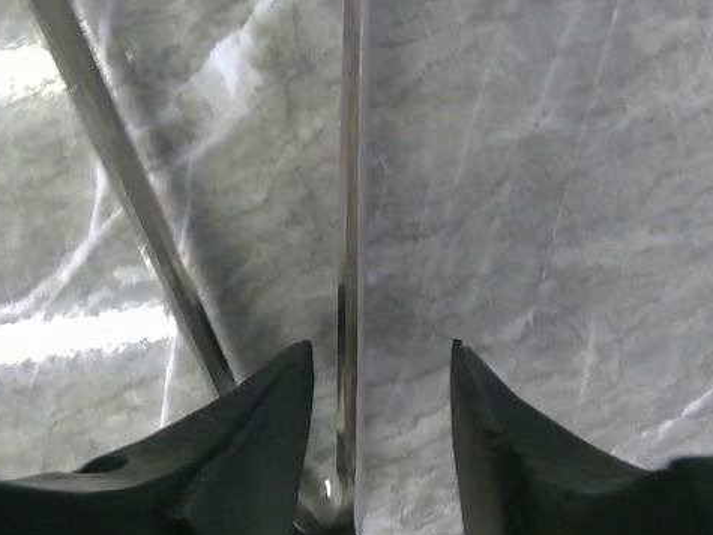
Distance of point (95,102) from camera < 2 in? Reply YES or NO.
NO.
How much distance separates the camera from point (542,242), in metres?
Close to 0.165 m.
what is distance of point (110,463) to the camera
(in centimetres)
7.8 cm from the camera.
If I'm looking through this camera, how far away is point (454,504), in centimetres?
Approximately 18.9 cm.
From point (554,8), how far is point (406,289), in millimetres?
It's about 81 mm.
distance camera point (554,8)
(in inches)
The depth is 5.8 in.
